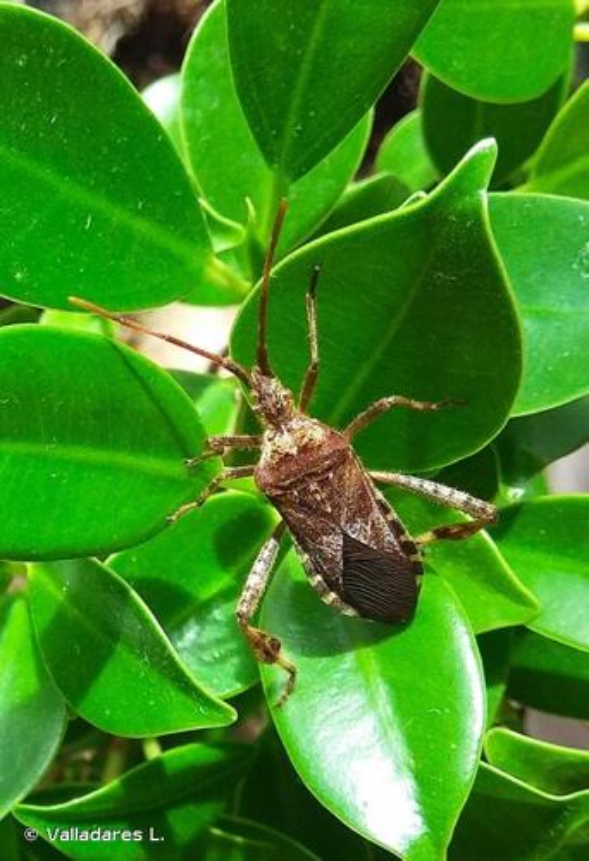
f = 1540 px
Q: Distance between the green leaf seen at (x=402, y=324) and the brown insect seen at (x=322, y=491) please
[millimetres] Tell me briefly.
A: Somewhere around 22 mm.
Q: Is the green leaf seen at (x=402, y=324)'s width under 8 mm?
A: no
Q: For this image, determine the depth of the green leaf seen at (x=402, y=324). [millimetres] Tell me briefly.
A: Depth: 90 mm.
